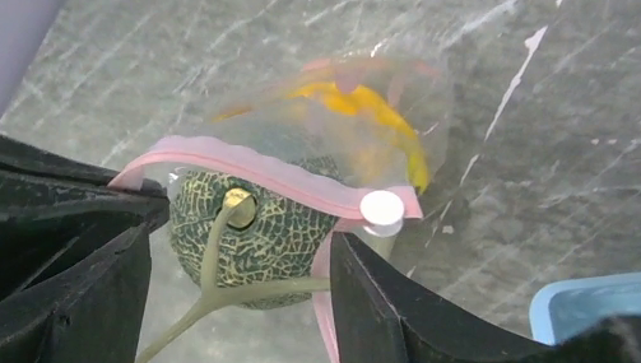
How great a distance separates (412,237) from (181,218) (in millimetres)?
202

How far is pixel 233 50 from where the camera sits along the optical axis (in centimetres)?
53.8

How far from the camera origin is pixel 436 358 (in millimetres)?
64

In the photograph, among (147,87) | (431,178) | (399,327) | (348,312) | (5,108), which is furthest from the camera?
(5,108)

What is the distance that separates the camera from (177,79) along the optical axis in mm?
552

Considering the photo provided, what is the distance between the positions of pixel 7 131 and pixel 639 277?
24.73 inches

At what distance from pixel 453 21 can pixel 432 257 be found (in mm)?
198

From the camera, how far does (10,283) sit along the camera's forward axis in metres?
0.152

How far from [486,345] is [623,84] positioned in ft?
1.360

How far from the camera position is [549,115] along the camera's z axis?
17.15 inches

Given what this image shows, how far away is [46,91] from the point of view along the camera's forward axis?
1.998 ft

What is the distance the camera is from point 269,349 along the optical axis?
18.26 inches

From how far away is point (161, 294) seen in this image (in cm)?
50.5

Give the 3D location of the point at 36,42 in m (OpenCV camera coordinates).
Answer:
(-0.343, -0.168, 0.630)

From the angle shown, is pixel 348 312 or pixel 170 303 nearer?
pixel 348 312

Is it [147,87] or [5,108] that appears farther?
[5,108]

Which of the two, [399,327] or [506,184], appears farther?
[506,184]

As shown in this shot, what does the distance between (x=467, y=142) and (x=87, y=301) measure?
392mm

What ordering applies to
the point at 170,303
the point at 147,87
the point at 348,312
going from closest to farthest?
the point at 348,312
the point at 170,303
the point at 147,87

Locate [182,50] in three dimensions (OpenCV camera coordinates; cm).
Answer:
(-14.3, -13.6, 55.8)

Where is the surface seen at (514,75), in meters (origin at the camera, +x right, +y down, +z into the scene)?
(0.150, -0.083, 0.450)

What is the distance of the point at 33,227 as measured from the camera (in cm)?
14.8

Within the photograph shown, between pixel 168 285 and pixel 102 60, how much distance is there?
10.49 inches
